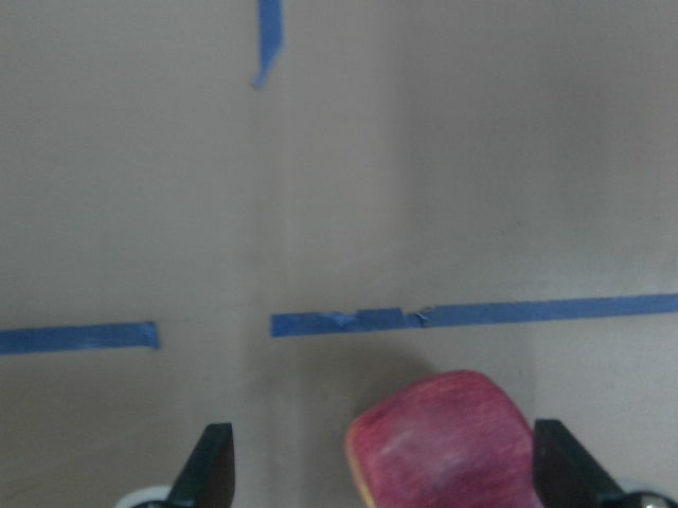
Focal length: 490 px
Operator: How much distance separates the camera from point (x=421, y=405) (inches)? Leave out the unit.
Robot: 7
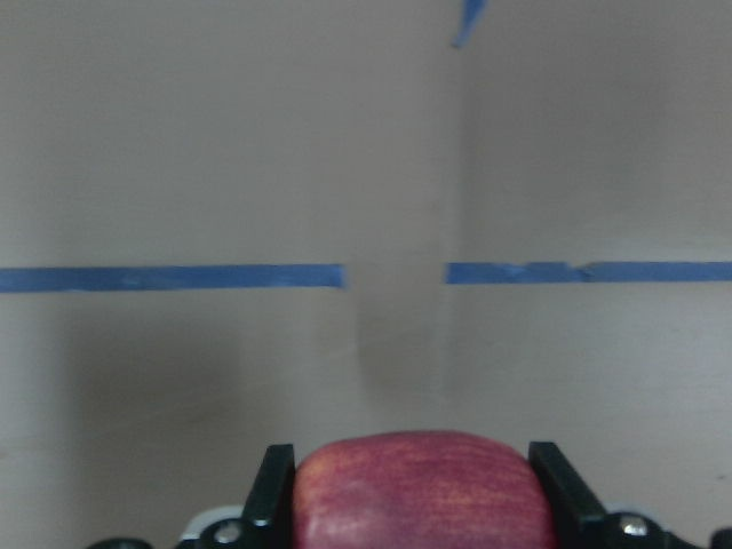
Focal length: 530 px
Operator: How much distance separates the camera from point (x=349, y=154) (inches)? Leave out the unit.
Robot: 9
